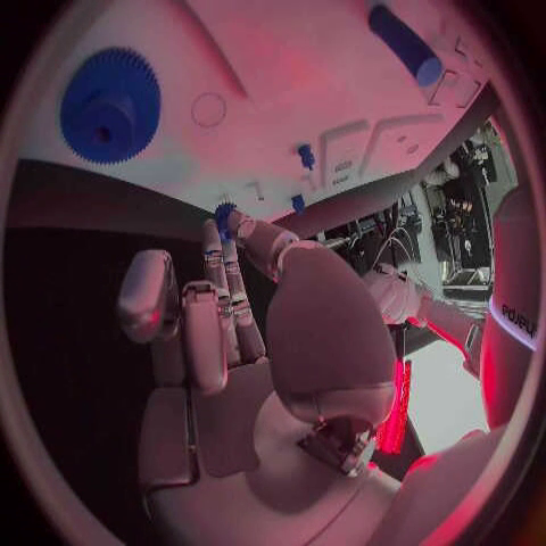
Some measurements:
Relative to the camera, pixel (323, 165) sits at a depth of 17.5 centimeters.
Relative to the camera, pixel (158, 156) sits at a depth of 9.0 centimeters.
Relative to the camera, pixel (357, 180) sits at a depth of 22.9 centimeters.
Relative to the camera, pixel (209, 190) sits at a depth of 16.1 centimeters.
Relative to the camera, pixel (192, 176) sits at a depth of 13.0 centimeters.
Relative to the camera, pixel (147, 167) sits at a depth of 9.4 centimeters.
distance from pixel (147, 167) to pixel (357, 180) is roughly 30.1 centimeters
